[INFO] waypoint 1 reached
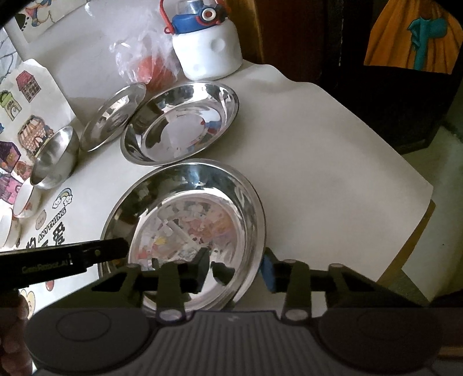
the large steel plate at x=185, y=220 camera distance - 18.4 centimeters
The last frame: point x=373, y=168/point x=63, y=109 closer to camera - Point x=373, y=168
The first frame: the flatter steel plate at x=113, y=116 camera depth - 34.1 centimeters
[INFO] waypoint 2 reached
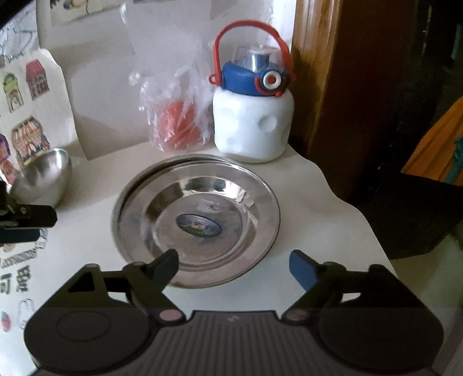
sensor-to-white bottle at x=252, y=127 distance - 26.2 centimeters
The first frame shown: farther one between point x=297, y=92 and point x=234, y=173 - Point x=297, y=92
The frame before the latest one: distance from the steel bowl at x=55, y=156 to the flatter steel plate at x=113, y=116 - 13.8 centimeters
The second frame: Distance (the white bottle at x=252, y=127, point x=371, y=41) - 26.0 centimeters
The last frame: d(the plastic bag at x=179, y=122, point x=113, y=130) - 12.5 centimeters
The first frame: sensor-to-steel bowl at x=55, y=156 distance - 28.8 centimeters
